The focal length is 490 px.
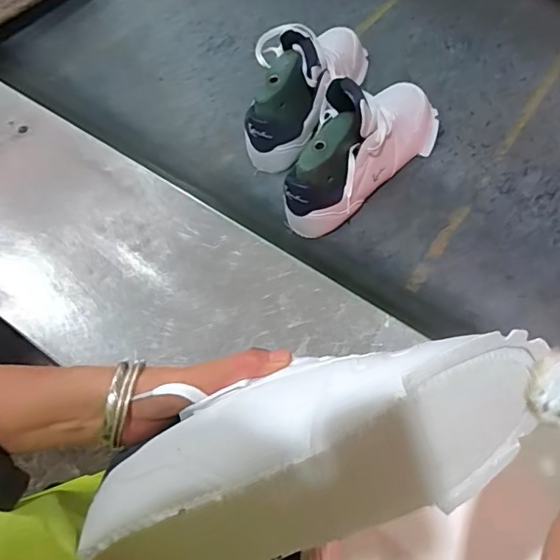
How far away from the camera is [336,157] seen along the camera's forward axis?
57.3 centimetres

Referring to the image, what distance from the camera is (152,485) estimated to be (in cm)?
29.6

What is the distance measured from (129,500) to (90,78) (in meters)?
0.711

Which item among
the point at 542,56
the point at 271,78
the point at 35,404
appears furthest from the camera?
the point at 542,56

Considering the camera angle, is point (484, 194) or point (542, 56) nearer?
point (484, 194)

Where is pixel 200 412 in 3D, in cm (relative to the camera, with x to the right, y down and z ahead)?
(-5.0, 8.7, 33.7)

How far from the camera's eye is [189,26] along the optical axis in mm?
861

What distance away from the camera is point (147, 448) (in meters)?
0.322

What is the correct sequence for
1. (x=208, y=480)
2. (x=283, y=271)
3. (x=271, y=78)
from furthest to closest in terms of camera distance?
1. (x=271, y=78)
2. (x=283, y=271)
3. (x=208, y=480)

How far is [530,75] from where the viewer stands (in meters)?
0.734

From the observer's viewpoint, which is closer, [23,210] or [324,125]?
[324,125]

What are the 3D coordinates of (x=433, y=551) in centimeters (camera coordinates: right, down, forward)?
(12.7, 22.1, 38.8)

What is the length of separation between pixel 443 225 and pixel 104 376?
1.442 feet

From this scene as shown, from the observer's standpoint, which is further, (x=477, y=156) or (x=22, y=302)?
(x=477, y=156)

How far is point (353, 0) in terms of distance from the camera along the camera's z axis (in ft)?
2.737

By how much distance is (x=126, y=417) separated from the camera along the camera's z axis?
35.7 centimetres

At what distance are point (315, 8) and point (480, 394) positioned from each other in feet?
2.564

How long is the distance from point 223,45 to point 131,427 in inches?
27.07

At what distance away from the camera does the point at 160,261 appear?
607 millimetres

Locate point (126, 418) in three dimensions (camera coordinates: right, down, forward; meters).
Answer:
(-0.101, 0.094, 0.357)

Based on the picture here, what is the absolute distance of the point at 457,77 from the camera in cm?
75.0

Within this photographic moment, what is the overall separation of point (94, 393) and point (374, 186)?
16.38 inches

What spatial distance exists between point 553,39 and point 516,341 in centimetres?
74.8
